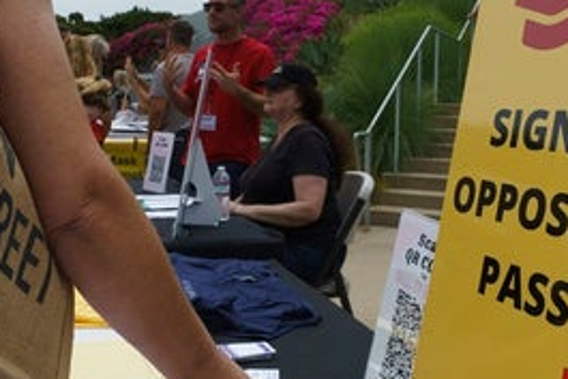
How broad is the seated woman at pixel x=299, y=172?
Close to 38.2 cm.
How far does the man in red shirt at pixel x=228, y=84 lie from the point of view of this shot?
I'd say 359.9 cm.
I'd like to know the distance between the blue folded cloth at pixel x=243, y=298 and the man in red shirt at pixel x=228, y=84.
Around 186.2 cm, point to point.
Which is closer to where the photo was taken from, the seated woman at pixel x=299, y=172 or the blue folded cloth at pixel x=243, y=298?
The blue folded cloth, by the look of it.
